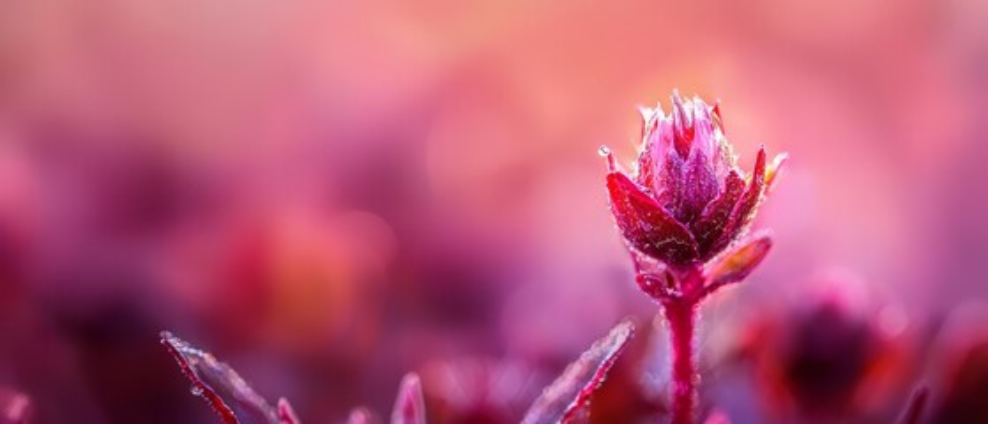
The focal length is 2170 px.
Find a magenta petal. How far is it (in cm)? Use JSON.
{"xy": [743, 207], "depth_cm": 20.7}
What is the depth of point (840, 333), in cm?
27.6
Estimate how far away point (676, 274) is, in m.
0.21
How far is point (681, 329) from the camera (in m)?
0.21
